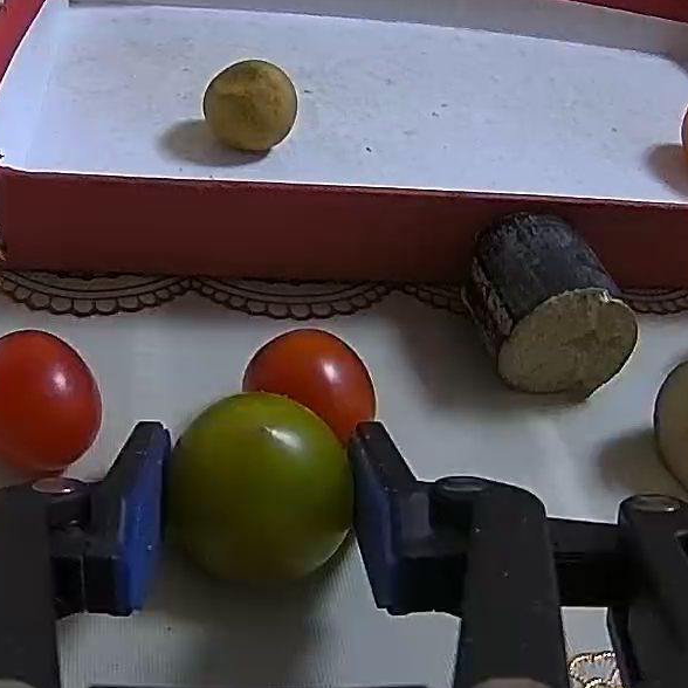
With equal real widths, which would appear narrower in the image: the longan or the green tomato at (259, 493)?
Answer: The longan.
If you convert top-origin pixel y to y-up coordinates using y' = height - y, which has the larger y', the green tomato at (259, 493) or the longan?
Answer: The longan.
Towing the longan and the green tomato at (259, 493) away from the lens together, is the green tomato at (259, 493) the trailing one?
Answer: Yes.
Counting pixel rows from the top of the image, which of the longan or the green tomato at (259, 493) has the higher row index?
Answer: The green tomato.
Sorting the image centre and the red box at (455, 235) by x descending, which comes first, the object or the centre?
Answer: The object.
